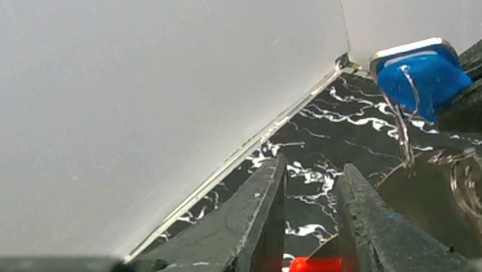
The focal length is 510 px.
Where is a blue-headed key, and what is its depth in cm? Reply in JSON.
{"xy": [421, 75], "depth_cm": 14.1}
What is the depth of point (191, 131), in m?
0.735
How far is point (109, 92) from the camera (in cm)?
62.6
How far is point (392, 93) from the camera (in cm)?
14.8
